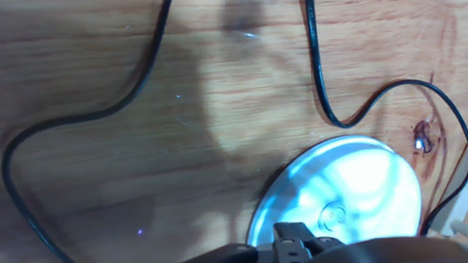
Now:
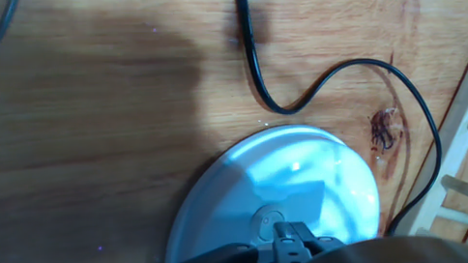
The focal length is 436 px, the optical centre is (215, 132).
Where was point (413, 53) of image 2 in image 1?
[450, 72]
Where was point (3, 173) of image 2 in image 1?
[137, 178]
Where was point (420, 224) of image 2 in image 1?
[454, 217]
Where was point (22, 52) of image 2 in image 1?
[156, 89]
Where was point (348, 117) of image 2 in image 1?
[395, 127]
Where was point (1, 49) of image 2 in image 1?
[142, 88]
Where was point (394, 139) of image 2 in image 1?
[432, 144]
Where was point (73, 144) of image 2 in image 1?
[185, 155]
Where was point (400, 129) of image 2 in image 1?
[438, 135]
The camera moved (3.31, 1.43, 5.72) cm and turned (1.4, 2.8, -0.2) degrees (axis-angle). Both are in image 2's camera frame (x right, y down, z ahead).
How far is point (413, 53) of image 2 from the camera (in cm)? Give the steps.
Same point in image 1: (450, 72)
Lens distortion: small
Corrected for the turn = (450, 72) rotated by (-1.4, -2.8, 0.2) degrees = (423, 85)
Disparity in y = 85 − 53 = 32 px
Pixels from centre = 85 − 132 = -47 px
Depth = (focal length × move down − pixels from centre × move ahead) ÷ disparity = (436 × 1.43 − (-47) × 5.72) ÷ 32 = (623.48 − (-268.84)) ÷ 32 = 892.32 ÷ 32 = 27.9 cm
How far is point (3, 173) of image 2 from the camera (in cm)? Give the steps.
Same point in image 1: (137, 178)
Lens distortion: small
Corrected for the turn = (137, 178) rotated by (-1.4, -2.8, 0.2) degrees = (114, 189)
Disparity in x = 114 − 3 = 111 px
Pixels from centre = 114 − 215 = -101 px
Depth = (focal length × move right − pixels from centre × move ahead) ÷ disparity = (436 × 3.31 − (-101) × 5.72) ÷ 111 = (1443.16 − (-577.72)) ÷ 111 = 2020.88 ÷ 111 = 18.2 cm
